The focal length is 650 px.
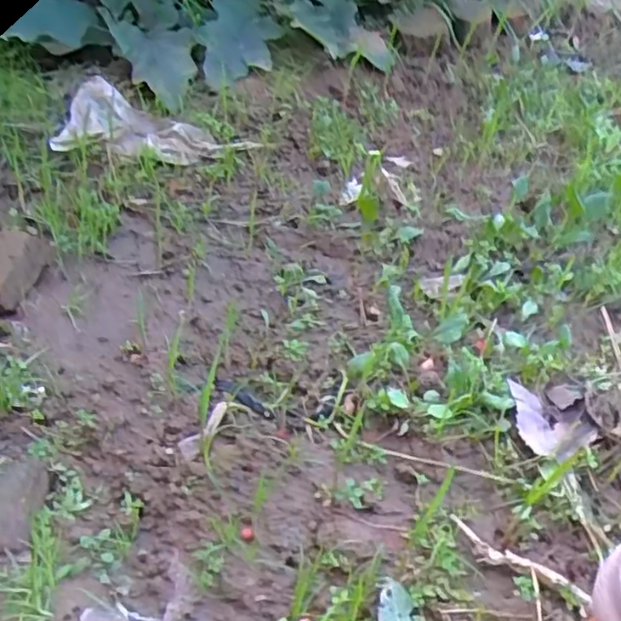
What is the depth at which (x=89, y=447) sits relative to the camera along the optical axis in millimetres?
635

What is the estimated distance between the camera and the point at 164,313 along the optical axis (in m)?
0.79

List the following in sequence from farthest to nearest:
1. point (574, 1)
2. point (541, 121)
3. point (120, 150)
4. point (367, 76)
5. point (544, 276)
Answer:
point (574, 1), point (367, 76), point (541, 121), point (120, 150), point (544, 276)

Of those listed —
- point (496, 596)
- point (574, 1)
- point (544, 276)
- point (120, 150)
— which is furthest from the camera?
point (574, 1)

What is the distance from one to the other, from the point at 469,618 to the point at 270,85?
0.90 metres

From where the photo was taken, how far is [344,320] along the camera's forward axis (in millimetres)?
786

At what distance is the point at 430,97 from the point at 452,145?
0.24 m

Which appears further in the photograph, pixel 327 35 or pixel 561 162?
pixel 327 35

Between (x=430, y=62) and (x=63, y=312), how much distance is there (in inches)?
33.42

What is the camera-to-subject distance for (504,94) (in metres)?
1.21

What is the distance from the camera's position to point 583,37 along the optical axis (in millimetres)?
1408

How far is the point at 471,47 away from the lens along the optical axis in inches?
50.53

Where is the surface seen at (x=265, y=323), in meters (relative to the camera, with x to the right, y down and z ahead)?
(-0.053, 0.016, 0.775)

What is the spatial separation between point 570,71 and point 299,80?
0.59 metres

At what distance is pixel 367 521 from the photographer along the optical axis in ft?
1.94

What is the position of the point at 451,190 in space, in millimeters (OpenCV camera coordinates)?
(217, -186, 1010)

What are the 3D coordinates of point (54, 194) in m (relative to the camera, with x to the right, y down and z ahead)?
(-0.356, -0.162, 0.910)

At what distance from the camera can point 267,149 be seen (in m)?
1.04

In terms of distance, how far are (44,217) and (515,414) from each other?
63.9 centimetres

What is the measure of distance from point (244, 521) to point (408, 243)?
1.504 feet

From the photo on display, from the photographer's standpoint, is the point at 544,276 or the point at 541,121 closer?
the point at 544,276

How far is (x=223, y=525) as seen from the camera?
57.3 cm

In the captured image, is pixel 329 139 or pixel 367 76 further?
pixel 367 76
